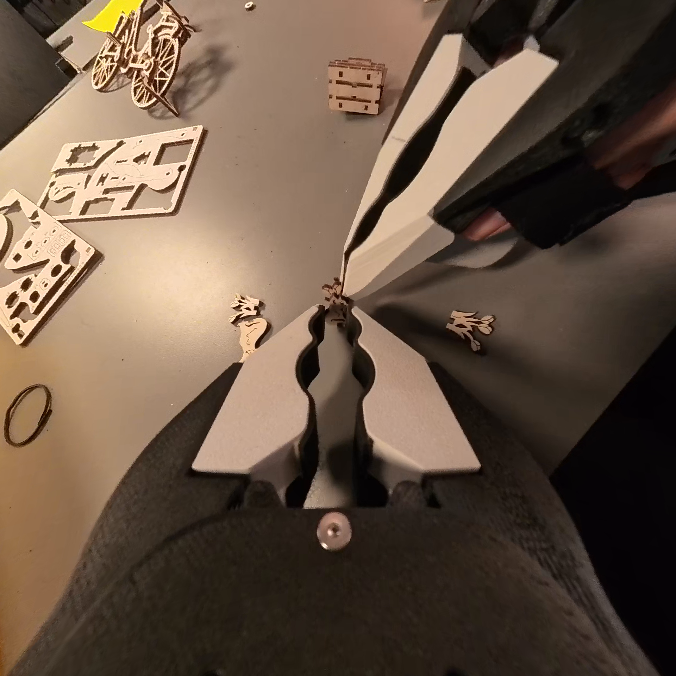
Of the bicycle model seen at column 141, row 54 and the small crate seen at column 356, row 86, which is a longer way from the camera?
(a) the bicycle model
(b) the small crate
a
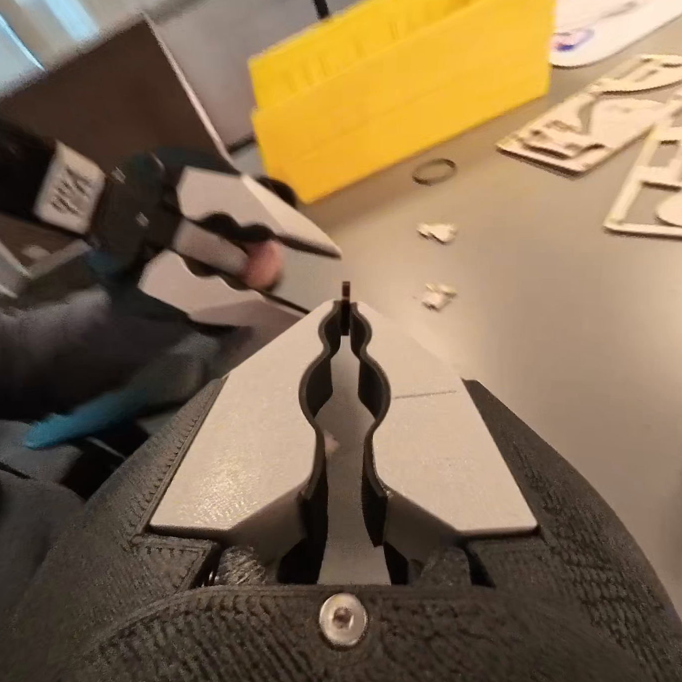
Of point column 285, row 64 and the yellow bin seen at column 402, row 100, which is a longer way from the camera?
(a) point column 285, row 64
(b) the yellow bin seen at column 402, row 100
a
